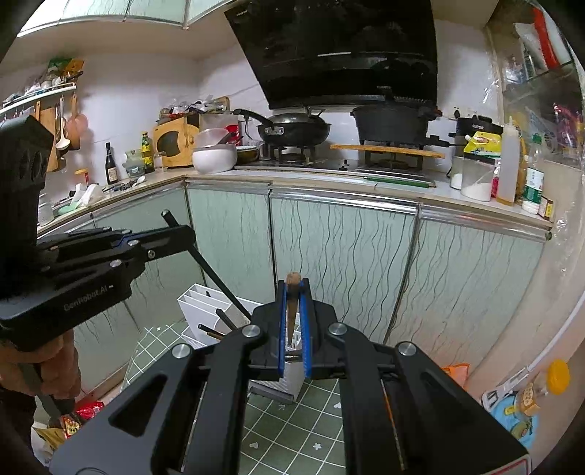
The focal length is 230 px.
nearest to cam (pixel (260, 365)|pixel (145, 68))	Pixel (260, 365).
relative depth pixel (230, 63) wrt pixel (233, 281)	19.5 centimeters.
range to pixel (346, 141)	106.9 centimeters.
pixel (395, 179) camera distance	58.5 centimeters.
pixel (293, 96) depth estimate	103.7 centimeters.
